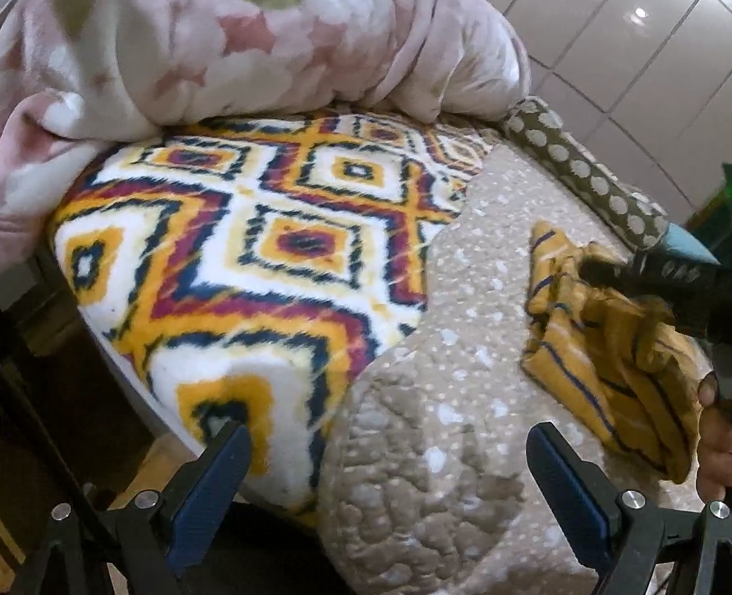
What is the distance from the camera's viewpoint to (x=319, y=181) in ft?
0.902

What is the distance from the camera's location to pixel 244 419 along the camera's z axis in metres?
0.132

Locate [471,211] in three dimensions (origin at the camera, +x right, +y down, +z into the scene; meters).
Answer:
(0.103, -0.086, 0.326)

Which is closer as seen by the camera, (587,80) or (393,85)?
(393,85)

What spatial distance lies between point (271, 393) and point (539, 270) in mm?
255

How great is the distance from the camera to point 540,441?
8.9cm

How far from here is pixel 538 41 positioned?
147.7 cm

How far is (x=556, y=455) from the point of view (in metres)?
0.079

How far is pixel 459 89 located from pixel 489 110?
15.3 cm

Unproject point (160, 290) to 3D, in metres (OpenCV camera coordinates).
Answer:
(-0.100, -0.005, 0.148)

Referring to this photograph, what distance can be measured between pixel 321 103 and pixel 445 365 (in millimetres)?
324

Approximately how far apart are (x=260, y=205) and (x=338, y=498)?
18.3 centimetres

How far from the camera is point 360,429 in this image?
5.59 inches

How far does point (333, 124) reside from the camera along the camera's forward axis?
13.85 inches

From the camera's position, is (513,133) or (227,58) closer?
(227,58)

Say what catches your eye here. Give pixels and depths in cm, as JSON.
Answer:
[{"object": "pink floral duvet", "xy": [234, 43], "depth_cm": 20.1}, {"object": "polka-dot pillow", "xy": [585, 179], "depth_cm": 55.2}, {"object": "patterned diamond blanket", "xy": [257, 253], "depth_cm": 18.9}]

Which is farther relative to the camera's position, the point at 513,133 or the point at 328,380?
the point at 513,133

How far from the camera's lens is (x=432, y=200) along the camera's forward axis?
32.1cm
